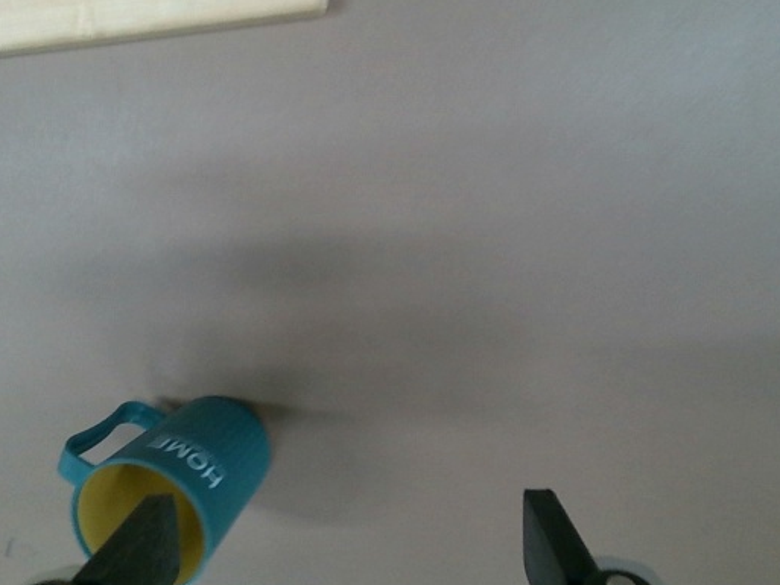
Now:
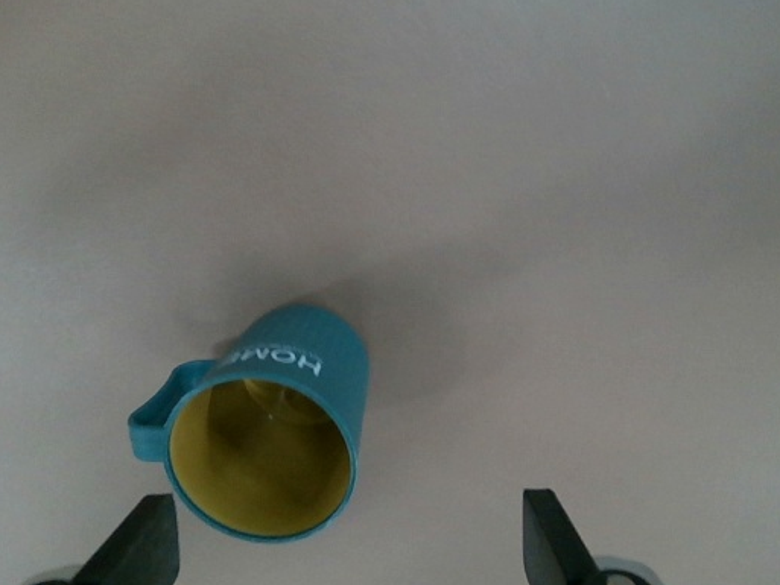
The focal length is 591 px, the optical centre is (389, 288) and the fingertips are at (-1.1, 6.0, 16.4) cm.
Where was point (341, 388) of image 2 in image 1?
[223, 506]
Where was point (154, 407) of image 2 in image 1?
[92, 433]
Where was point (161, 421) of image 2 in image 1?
[90, 451]
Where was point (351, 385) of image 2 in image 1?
[233, 504]
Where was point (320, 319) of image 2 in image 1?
[246, 428]
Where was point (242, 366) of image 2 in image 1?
[158, 457]
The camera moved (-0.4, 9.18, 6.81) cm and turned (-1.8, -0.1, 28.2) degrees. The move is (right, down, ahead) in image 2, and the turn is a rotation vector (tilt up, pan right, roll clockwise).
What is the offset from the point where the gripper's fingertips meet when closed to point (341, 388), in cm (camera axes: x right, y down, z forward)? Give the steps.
Same point in image 1: (223, 506)
Lens distortion: small
With the camera's turn undone = (223, 506) rotated by (1.8, 0.1, -28.2) degrees = (343, 537)
Shift in y = 537 - 388 = 149 px
Pixels from centre = 537 - 288 = 249 px
Depth = (focal length * move down - pixels from centre * move ahead) / shift = (591 * 9.18 - 249 * 6.81) / 149 = (5425.38 - 1695.69) / 149 = 3729.69 / 149 = 25.0 cm
Right of the camera = (x - centre x) * depth / focal length = (341 - 389) * 25.0 / 591 = -2.0 cm
Down from the camera = (y - centre y) * depth / focal length = (388 - 288) * 25.0 / 591 = 4.2 cm
Offset = (right, down, depth) - fingertips = (-2.0, 4.2, 25.0) - (-1.1, 6.0, 16.4) = (-0.9, -1.8, 8.6) cm
If I closed now, would that point be between the fingertips? no
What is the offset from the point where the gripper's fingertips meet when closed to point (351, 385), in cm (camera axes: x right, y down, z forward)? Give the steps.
Same point in image 1: (233, 504)
Lens distortion: small
With the camera's turn undone = (233, 504) rotated by (1.8, 0.1, -28.2) degrees = (351, 531)
Shift in y = 531 - 385 = 146 px
Pixels from centre = 531 - 288 = 243 px
Depth = (focal length * move down - pixels from centre * move ahead) / shift = (591 * 9.18 - 243 * 6.81) / 146 = (5425.38 - 1654.83) / 146 = 3770.55 / 146 = 25.8 cm
Right of the camera = (x - centre x) * depth / focal length = (351 - 389) * 25.8 / 591 = -1.7 cm
Down from the camera = (y - centre y) * depth / focal length = (385 - 288) * 25.8 / 591 = 4.2 cm
Offset = (right, down, depth) - fingertips = (-1.7, 4.2, 25.8) - (-1.1, 6.0, 16.4) = (-0.6, -1.8, 9.4) cm
If I closed now, would that point be between the fingertips? no
